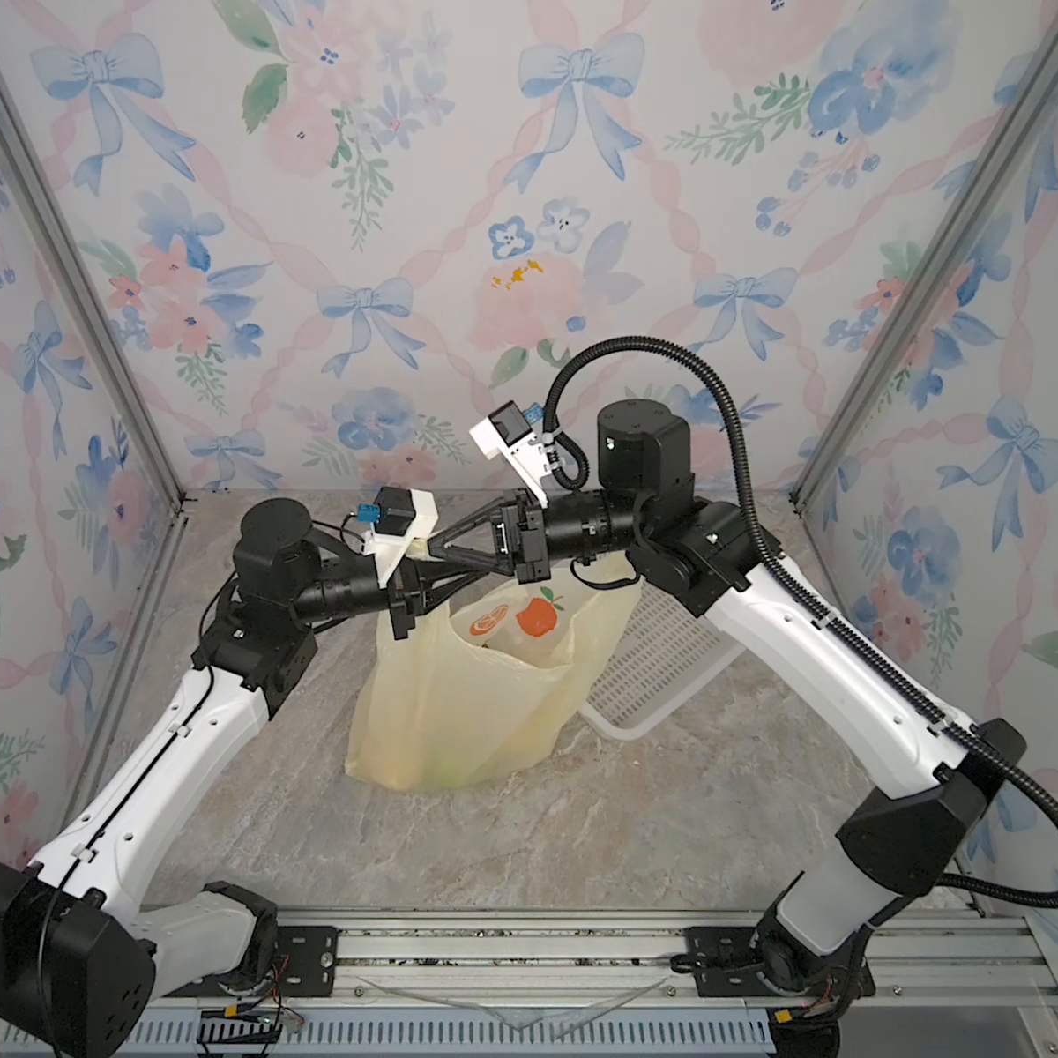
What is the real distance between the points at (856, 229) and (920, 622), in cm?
56.5
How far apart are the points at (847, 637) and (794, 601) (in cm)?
4.2
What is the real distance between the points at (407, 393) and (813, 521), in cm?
81.1
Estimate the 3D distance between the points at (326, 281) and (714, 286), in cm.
56.8
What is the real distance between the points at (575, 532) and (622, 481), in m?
0.059
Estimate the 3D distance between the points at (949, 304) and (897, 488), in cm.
26.6
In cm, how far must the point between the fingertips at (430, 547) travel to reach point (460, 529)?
3.3
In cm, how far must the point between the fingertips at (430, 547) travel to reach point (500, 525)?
6.9
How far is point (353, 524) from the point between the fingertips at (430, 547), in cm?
8.0
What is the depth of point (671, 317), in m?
1.006
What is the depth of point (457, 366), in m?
1.074
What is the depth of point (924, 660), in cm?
95.8
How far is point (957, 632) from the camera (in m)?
0.900
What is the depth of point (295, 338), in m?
1.030
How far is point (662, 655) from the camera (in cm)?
101.6
